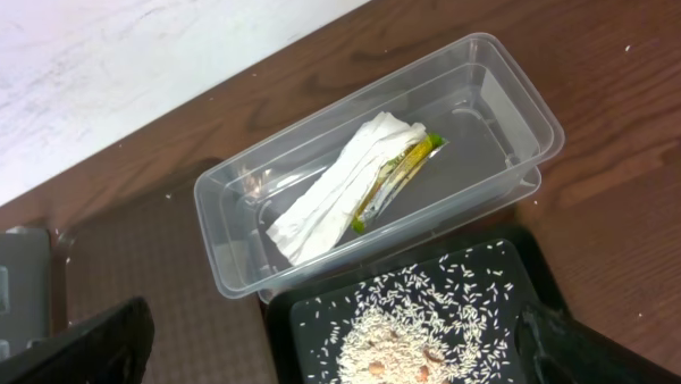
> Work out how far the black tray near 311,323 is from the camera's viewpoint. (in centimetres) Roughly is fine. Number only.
40
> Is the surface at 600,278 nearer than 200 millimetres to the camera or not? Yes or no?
no
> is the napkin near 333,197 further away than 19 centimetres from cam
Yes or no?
yes
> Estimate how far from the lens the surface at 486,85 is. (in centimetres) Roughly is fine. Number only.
37
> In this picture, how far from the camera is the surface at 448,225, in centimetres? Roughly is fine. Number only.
39
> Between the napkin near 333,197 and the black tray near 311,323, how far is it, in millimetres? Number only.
139
